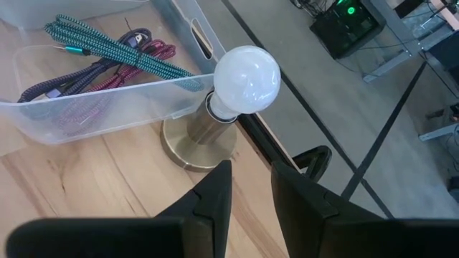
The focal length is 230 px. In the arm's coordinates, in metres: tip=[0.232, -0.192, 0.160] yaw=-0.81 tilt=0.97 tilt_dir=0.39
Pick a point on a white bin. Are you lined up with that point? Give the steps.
White bin: pixel (152, 100)
Where the gripper would land if it went straight down: (161, 220)
Error right in the image ≈ -0.041 m
Error up in the image ≈ 0.095 m
Image right, in the arm's axes = (cos(yaw), sin(yaw)) = (cos(-0.81), sin(-0.81)) = (0.689, -0.724)
Image up, in the arm's axes = (-sin(yaw), cos(yaw)) = (0.724, 0.689)
Move = error right * image right + error up * image up = -0.041 * (0.689, -0.724) + 0.095 * (0.724, 0.689) = (0.041, 0.095) m
New position = tip + move = (0.232, -0.192) + (0.041, 0.095) = (0.273, -0.097) m
Length of the move = sqrt(0.041^2 + 0.095^2) = 0.103 m
Lined up (within 0.02 m)? 0.103 >= 0.02, so no
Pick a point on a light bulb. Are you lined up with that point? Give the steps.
Light bulb: pixel (247, 71)
Where the gripper would land if it went straight down: (161, 220)
Error right in the image ≈ 0.019 m
Error up in the image ≈ 0.097 m
Image right, in the arm's axes = (cos(yaw), sin(yaw)) = (cos(-0.81), sin(-0.81)) = (0.689, -0.724)
Image up, in the arm's axes = (-sin(yaw), cos(yaw)) = (0.724, 0.689)
Move = error right * image right + error up * image up = 0.019 * (0.689, -0.724) + 0.097 * (0.724, 0.689) = (0.083, 0.053) m
New position = tip + move = (0.232, -0.192) + (0.083, 0.053) = (0.315, -0.139) m
Length of the move = sqrt(0.083^2 + 0.053^2) = 0.098 m
Lined up (within 0.02 m)? 0.098 >= 0.02, so no
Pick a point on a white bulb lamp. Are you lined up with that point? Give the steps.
White bulb lamp: pixel (198, 135)
Where the gripper would land if it went straight down: (161, 220)
Error right in the image ≈ 0.020 m
Error up in the image ≈ 0.090 m
Image right, in the arm's axes = (cos(yaw), sin(yaw)) = (cos(-0.81), sin(-0.81)) = (0.689, -0.724)
Image up, in the arm's axes = (-sin(yaw), cos(yaw)) = (0.724, 0.689)
Move = error right * image right + error up * image up = 0.020 * (0.689, -0.724) + 0.090 * (0.724, 0.689) = (0.079, 0.048) m
New position = tip + move = (0.232, -0.192) + (0.079, 0.048) = (0.311, -0.144) m
Length of the move = sqrt(0.079^2 + 0.048^2) = 0.092 m
Lined up (within 0.02 m)? 0.092 >= 0.02, so no
